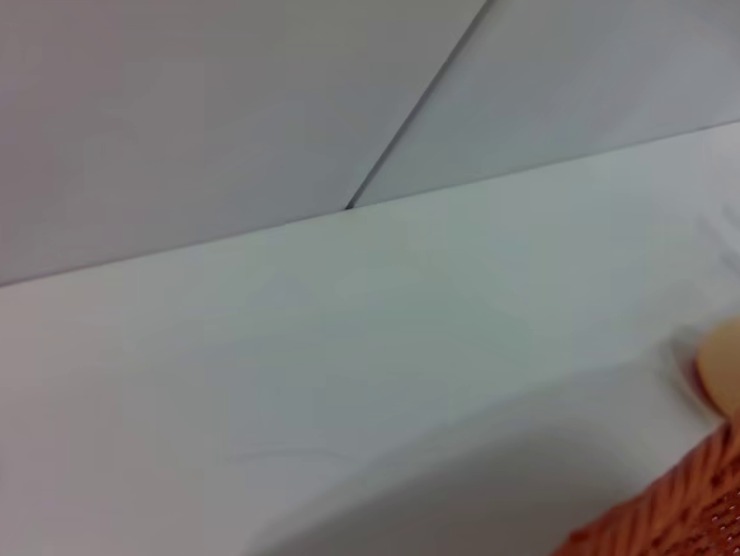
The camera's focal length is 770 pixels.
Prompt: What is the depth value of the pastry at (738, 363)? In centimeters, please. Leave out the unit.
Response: 43.1

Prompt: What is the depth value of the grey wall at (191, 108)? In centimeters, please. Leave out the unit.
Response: 26.8

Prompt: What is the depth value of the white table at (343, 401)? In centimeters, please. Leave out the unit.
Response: 33.2

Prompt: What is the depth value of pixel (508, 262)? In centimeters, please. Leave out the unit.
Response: 43.8

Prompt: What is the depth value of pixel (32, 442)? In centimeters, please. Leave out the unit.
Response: 26.6

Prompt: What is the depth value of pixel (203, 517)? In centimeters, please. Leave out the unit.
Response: 27.7

